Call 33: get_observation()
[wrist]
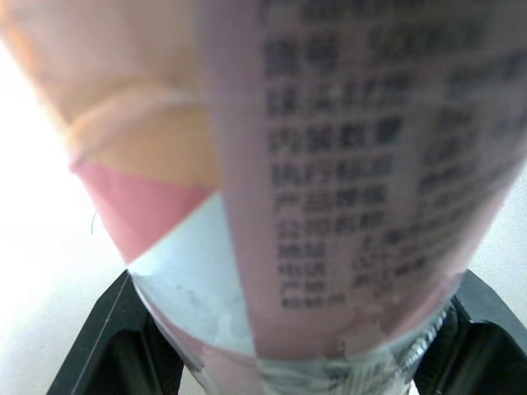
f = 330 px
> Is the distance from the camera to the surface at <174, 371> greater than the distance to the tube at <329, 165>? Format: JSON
{"estimate": true}
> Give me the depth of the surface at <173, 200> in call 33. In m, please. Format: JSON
{"estimate_m": 0.051}
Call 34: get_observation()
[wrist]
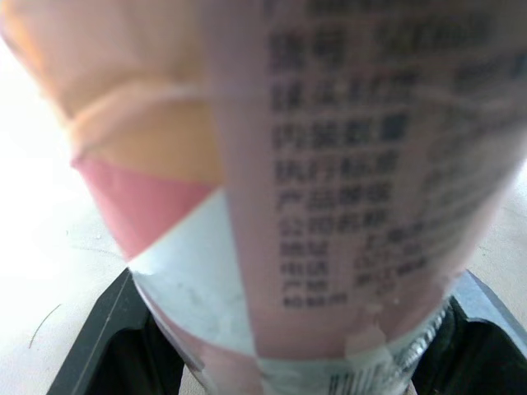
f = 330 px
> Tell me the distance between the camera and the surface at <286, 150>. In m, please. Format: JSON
{"estimate_m": 0.042}
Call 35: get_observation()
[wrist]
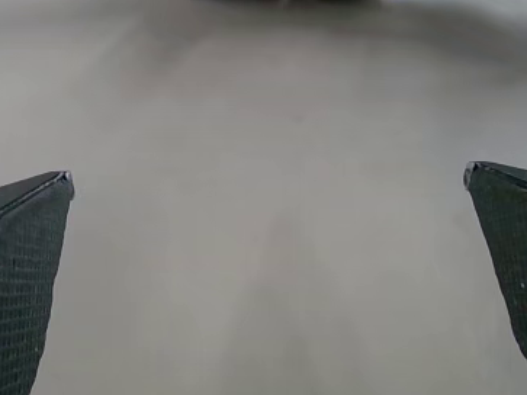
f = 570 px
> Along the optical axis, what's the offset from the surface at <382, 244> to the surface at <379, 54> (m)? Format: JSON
{"estimate_m": 0.110}
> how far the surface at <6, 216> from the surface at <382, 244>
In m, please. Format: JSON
{"estimate_m": 0.132}
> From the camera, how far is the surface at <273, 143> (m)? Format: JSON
{"estimate_m": 0.230}
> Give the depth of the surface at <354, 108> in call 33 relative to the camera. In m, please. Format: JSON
{"estimate_m": 0.044}
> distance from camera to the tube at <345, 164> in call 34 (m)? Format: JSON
{"estimate_m": 0.043}
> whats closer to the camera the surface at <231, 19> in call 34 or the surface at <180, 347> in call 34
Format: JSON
{"estimate": "surface at <231, 19> in call 34"}
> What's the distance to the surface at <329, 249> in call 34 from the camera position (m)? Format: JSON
{"estimate_m": 0.048}
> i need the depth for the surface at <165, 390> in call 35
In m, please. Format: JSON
{"estimate_m": 0.143}
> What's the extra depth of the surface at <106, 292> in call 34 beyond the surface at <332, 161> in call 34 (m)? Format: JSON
{"estimate_m": 0.024}
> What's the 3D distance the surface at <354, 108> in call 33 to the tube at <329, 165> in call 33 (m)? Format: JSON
{"estimate_m": 0.009}
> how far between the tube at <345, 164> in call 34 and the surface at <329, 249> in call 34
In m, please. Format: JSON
{"estimate_m": 0.013}
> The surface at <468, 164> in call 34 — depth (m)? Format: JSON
{"estimate_m": 0.049}
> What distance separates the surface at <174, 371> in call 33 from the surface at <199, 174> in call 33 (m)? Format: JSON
{"estimate_m": 0.049}
